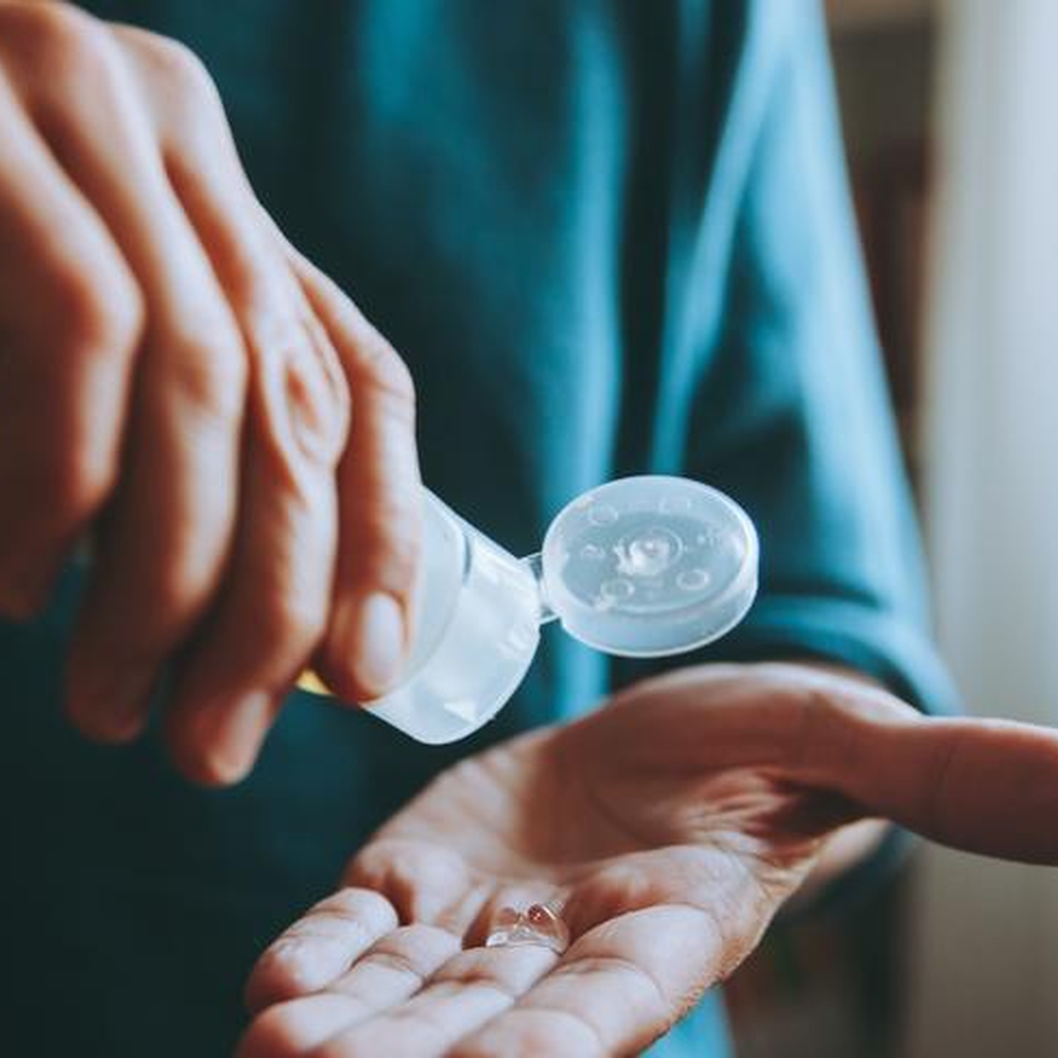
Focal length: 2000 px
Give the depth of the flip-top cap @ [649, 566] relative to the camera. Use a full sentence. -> The flip-top cap @ [649, 566] sits 9.4 inches from the camera.
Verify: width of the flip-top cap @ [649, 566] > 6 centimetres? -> no
